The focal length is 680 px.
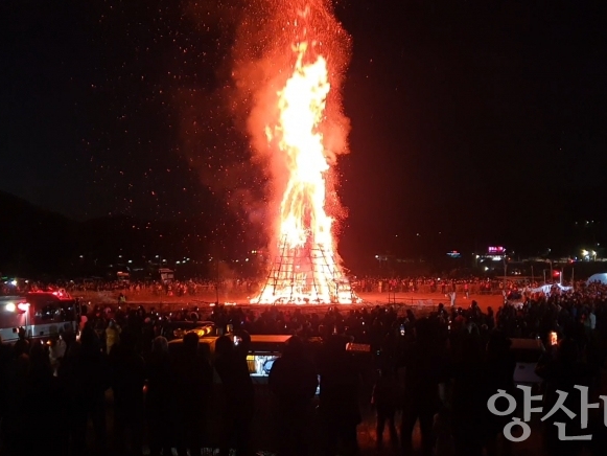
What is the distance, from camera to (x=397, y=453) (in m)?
7.90

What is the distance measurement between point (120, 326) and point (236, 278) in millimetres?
44639

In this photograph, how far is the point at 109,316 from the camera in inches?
647

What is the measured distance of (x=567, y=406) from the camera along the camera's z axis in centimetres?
731

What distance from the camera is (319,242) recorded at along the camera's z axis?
33.3 m

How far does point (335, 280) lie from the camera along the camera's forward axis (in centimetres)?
3322

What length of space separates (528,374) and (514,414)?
124 inches

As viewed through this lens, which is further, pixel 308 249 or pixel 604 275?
pixel 604 275

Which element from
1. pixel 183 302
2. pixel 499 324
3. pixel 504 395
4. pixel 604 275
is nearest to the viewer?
pixel 504 395

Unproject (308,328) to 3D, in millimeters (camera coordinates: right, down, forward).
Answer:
(107, 2064, 13831)

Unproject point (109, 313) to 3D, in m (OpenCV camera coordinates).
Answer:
(-4.95, 2.17, 17.21)

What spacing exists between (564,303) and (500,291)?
21.0 m

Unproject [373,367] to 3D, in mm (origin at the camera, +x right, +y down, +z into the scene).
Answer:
(1185, 2361, 11440)

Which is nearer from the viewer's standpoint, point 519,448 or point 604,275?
point 519,448

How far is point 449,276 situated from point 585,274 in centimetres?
1463

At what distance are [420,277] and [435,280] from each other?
9629mm

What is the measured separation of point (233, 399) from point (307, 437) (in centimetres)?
147

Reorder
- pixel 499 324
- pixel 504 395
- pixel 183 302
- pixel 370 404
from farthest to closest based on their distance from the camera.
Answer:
pixel 183 302 → pixel 499 324 → pixel 370 404 → pixel 504 395

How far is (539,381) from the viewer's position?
1063 cm

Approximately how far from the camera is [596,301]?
20434 mm

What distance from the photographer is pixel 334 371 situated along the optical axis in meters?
7.31

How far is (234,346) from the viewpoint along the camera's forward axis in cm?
756

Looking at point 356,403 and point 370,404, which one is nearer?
point 356,403
